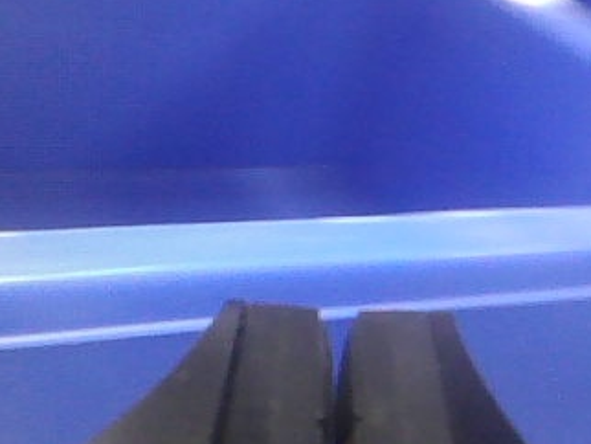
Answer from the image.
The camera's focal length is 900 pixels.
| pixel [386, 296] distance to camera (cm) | 20.5 |
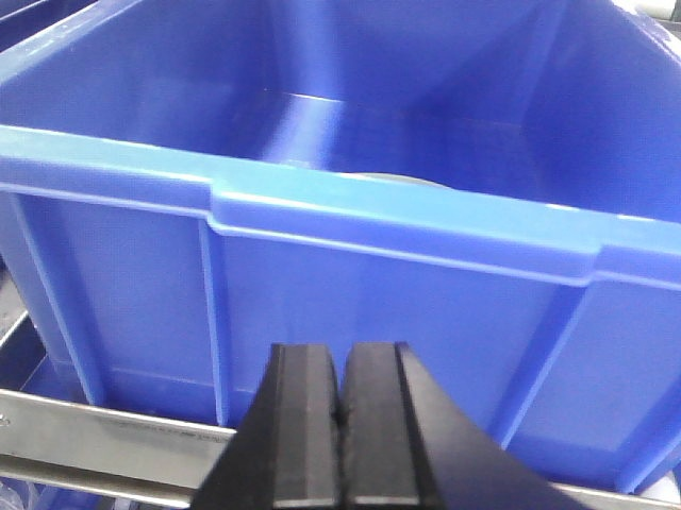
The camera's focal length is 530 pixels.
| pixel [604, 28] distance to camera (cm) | 41.8 |
